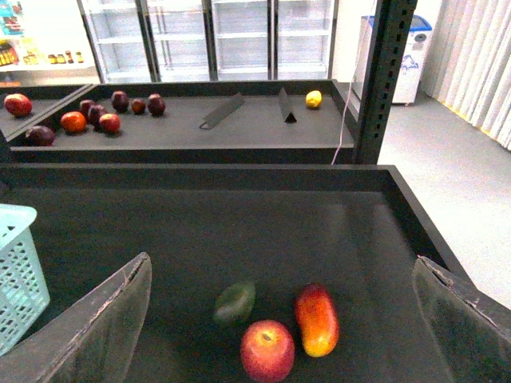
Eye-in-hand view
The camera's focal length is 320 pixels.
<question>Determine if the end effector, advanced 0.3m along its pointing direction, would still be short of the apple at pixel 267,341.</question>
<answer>no</answer>
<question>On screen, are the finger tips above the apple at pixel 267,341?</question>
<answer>yes</answer>
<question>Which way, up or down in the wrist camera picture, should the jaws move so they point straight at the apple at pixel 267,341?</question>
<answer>down</answer>
